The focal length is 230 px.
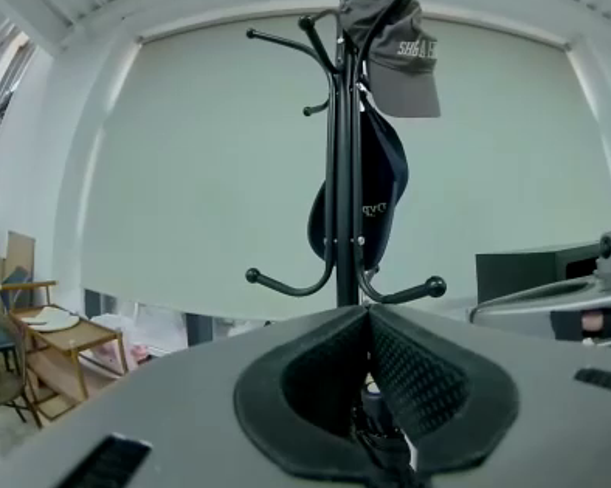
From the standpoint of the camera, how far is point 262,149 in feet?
3.593

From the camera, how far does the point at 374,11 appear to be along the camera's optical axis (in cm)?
25.5

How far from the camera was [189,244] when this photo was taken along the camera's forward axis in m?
1.156

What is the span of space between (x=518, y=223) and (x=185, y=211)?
5.505 ft

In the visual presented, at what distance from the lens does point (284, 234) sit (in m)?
1.066

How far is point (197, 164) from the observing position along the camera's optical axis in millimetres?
1160

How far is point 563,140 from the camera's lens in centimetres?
77.4

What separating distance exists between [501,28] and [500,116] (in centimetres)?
81.4

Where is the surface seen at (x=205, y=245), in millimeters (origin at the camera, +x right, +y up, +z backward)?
(-477, -16, -1139)

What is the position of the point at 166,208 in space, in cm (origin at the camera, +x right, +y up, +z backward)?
(-72.6, 15.9, -118.8)

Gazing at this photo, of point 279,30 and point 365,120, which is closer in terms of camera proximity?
point 365,120

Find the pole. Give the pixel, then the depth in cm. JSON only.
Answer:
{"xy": [340, 192], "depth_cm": 31.4}

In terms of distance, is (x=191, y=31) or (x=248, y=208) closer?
(x=248, y=208)

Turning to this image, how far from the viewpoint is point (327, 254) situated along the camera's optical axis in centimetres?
32.5

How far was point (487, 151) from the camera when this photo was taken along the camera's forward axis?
0.888 m

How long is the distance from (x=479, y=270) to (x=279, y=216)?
2.744 ft

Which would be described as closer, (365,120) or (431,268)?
(365,120)

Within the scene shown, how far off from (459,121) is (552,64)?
113.9cm
